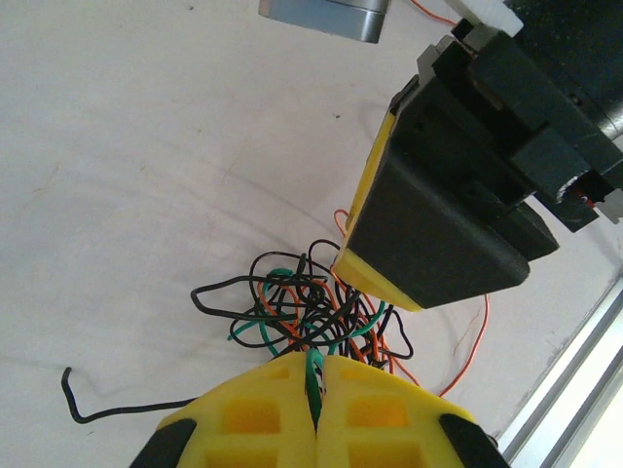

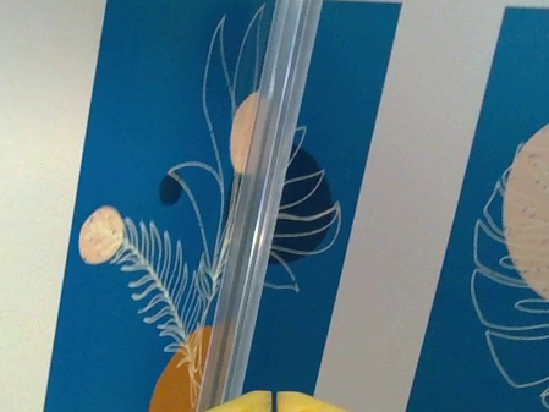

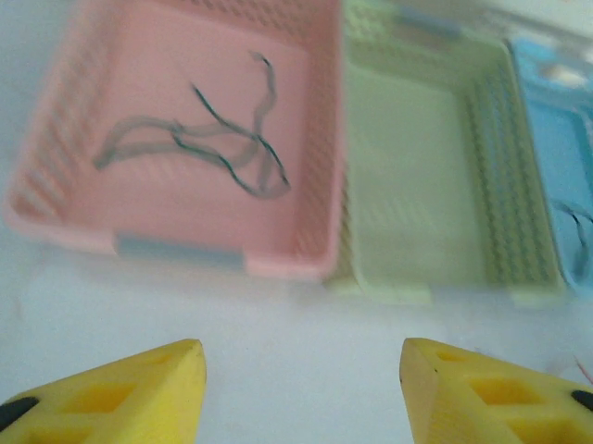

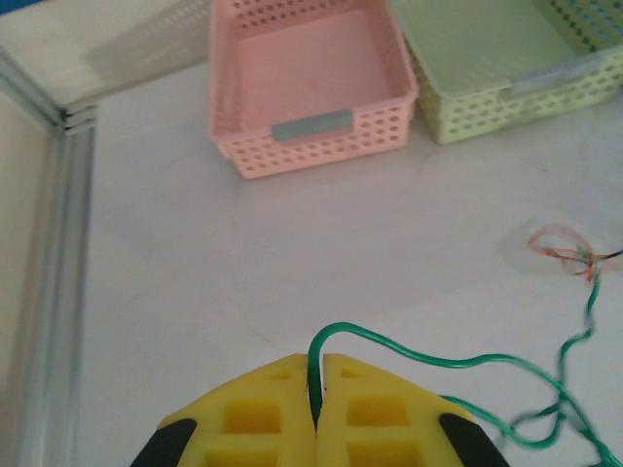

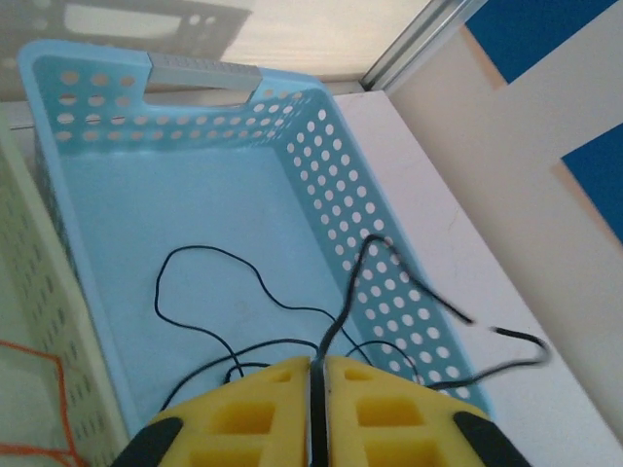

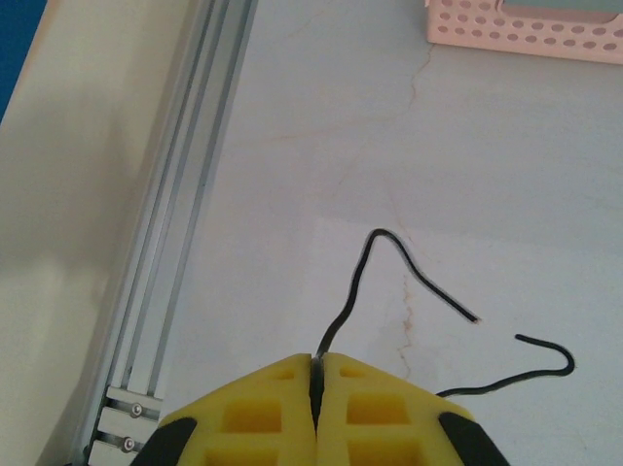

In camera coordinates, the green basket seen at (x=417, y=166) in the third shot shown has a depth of 41.3 centimetres.
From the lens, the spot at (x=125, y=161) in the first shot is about 21.3 centimetres away.
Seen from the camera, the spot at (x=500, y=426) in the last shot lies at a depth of 27.6 centimetres.
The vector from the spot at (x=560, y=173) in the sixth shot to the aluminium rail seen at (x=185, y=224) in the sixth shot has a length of 34.0 centimetres.
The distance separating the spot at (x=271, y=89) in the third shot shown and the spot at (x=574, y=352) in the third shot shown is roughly 44.5 centimetres.
